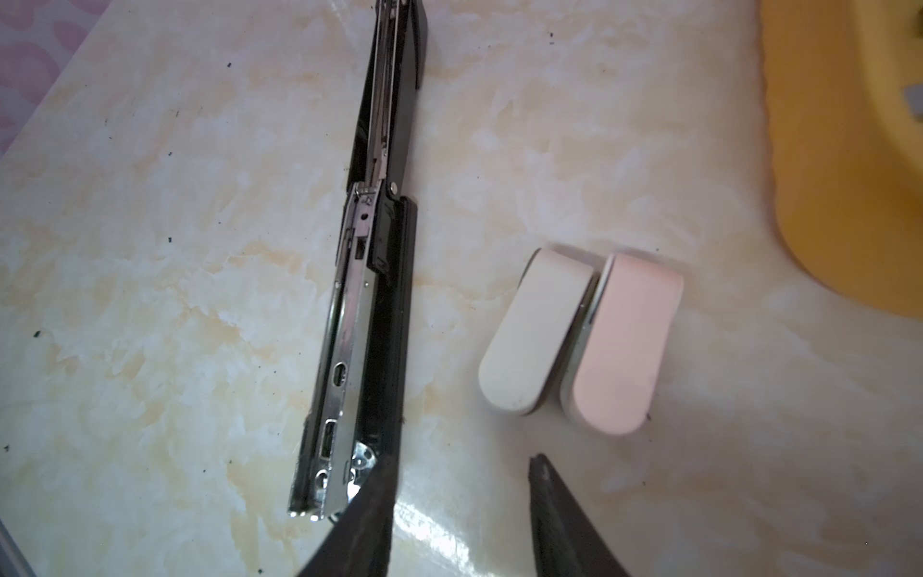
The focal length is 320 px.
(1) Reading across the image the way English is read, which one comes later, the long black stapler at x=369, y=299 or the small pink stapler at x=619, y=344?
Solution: the small pink stapler
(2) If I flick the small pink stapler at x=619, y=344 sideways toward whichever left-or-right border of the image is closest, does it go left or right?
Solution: right
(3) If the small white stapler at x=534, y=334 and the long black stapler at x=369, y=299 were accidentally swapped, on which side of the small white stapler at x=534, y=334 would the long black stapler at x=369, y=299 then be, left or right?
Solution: right
